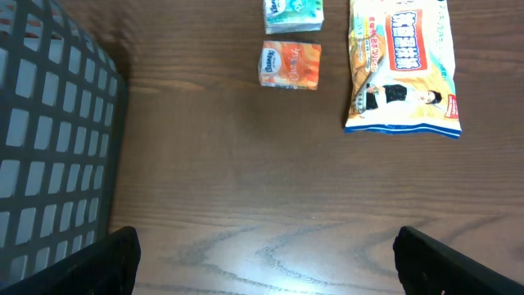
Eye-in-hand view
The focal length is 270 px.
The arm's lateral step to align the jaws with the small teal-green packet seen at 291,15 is 3.5 cm to the right.
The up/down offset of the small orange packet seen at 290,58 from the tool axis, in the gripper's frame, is 2.7 cm up.
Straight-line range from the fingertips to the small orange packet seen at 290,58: 27.6 cm.
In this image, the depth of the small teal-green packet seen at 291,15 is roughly 33.3 cm.
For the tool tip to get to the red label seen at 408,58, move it 17.0 cm to the right, 3.0 cm up and 25.5 cm forward.
